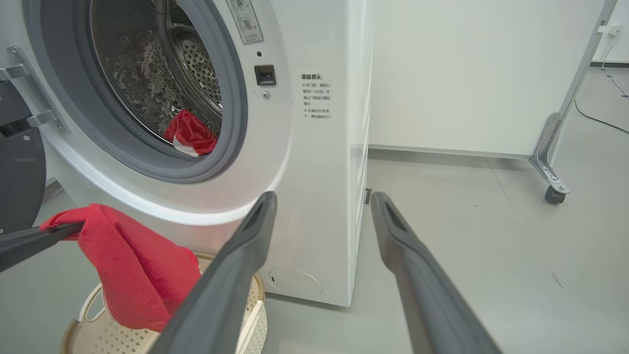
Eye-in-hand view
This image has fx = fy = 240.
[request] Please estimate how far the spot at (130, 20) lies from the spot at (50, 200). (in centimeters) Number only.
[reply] 82.8
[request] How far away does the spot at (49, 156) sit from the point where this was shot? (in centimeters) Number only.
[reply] 39.3
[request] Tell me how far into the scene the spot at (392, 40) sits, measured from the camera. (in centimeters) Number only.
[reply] 66.7
